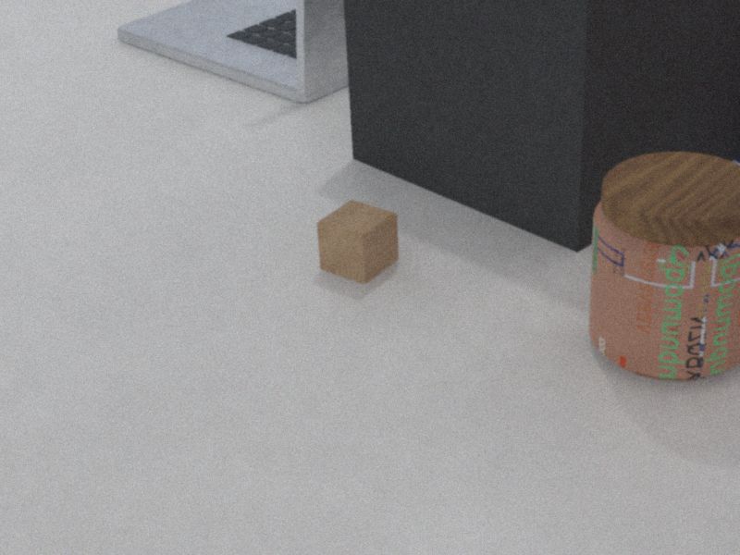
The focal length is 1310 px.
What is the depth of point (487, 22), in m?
0.778
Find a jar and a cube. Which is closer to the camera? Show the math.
Jar: at (668, 266), depth ~ 64.0 cm
Cube: at (358, 241), depth ~ 76.3 cm
Comparison: 64.0 < 76.3
Closer: jar
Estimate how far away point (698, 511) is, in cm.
59.4
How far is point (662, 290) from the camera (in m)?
0.648
